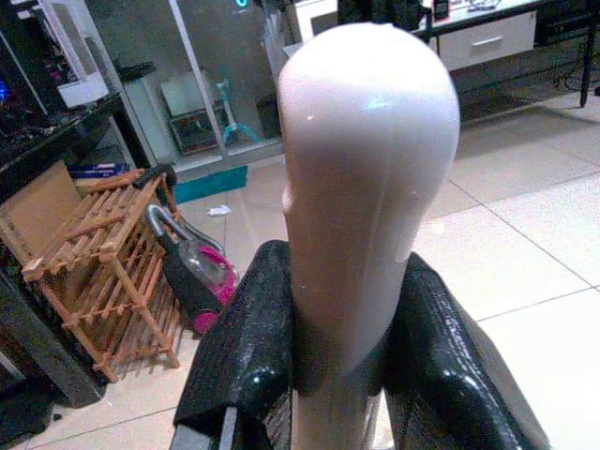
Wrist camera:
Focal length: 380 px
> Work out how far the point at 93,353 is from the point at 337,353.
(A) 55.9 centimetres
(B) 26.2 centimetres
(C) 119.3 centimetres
C
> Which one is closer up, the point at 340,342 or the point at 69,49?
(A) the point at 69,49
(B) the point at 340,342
B
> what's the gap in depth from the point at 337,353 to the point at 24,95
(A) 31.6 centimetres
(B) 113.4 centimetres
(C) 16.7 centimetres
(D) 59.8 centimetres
B
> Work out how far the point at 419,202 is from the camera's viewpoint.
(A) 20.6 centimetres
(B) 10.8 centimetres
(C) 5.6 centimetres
C
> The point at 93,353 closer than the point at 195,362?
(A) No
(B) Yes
A
